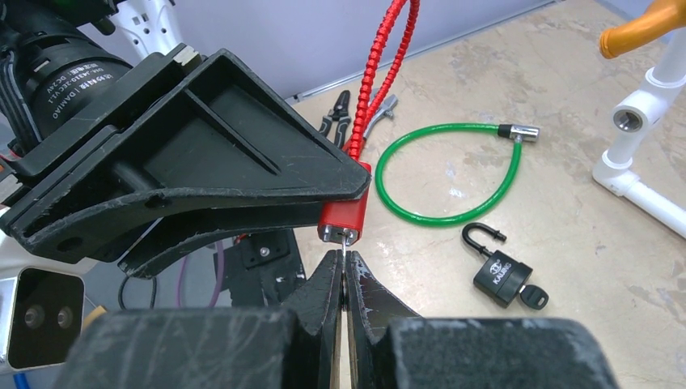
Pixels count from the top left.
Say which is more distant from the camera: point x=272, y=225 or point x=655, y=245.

point x=655, y=245

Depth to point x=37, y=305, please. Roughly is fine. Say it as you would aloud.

fifteen centimetres

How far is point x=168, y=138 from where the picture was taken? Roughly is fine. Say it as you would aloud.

fourteen centimetres

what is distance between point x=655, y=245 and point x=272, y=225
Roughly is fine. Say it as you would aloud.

forty-nine centimetres

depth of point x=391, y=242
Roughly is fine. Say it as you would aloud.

fifty centimetres

